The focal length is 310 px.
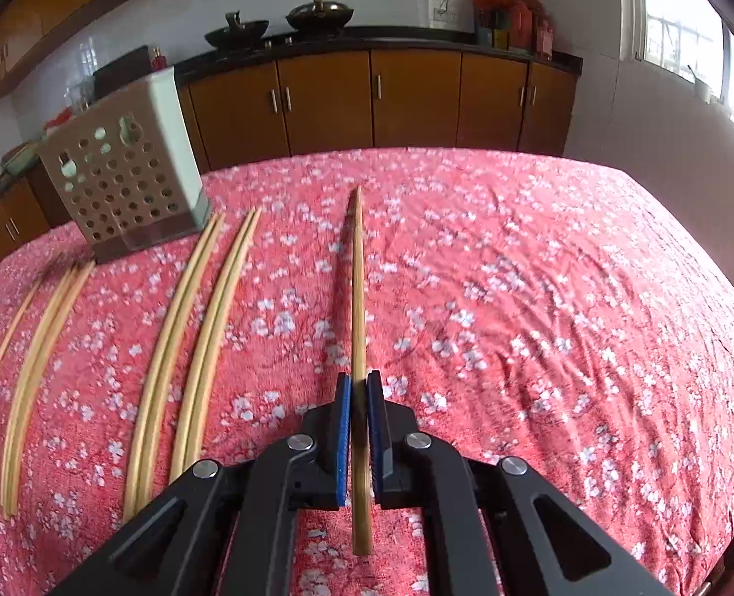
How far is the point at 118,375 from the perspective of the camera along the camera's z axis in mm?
141

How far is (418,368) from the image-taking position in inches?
5.76

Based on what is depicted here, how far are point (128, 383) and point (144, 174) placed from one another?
0.520 feet

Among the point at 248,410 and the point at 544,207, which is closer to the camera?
the point at 248,410

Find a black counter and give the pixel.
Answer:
[374,35]

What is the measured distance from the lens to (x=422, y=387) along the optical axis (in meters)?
0.140

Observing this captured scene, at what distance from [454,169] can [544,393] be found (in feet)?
0.836

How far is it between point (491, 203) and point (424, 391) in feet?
0.648

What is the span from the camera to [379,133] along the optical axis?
4.165ft

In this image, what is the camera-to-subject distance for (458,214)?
24.2 cm

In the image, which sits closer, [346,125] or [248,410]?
[248,410]

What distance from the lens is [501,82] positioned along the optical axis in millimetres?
1117

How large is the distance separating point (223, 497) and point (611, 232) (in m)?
0.359

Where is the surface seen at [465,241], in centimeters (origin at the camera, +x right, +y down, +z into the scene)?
(7.3, -4.2, 21.8)

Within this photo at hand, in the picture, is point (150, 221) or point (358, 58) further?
point (358, 58)

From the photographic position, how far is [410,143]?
4.363ft

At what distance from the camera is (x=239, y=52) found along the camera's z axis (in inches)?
39.49

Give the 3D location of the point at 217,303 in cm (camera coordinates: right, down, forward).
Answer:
(-9.1, 0.3, 17.3)
